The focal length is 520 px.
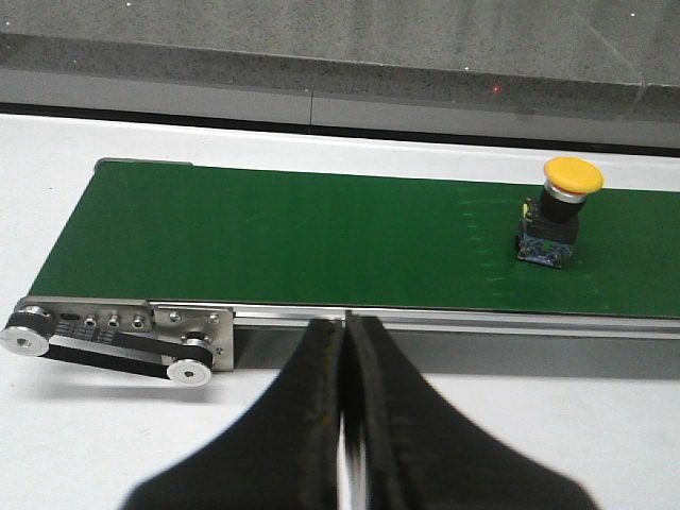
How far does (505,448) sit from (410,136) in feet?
1.98

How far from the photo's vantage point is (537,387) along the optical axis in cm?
39.0

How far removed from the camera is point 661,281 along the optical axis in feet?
1.26

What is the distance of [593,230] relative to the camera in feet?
1.39

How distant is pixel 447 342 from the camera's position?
0.41m

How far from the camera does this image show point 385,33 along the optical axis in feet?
2.11

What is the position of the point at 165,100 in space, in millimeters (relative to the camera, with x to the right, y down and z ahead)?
(-204, -152, 608)

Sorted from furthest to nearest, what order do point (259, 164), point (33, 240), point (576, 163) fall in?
point (259, 164) > point (33, 240) > point (576, 163)

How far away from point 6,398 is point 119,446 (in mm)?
87

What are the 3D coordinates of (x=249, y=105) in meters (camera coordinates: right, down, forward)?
(-0.108, -0.148, 0.614)

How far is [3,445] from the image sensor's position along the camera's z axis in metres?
0.32

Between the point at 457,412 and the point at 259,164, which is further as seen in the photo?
the point at 259,164

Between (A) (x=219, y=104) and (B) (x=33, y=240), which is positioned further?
(A) (x=219, y=104)

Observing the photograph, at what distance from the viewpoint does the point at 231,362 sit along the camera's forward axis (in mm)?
370

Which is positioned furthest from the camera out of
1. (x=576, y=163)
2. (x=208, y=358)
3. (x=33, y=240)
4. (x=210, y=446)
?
(x=33, y=240)

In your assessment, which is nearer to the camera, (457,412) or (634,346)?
(457,412)

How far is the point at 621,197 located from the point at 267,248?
0.31m

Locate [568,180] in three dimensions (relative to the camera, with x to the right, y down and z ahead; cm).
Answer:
(15.4, -3.5, 35.4)

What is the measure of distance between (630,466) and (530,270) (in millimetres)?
143

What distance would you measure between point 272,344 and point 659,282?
0.29 metres

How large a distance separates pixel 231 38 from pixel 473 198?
0.33 meters

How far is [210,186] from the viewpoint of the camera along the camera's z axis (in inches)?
16.77

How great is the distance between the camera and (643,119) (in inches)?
24.67
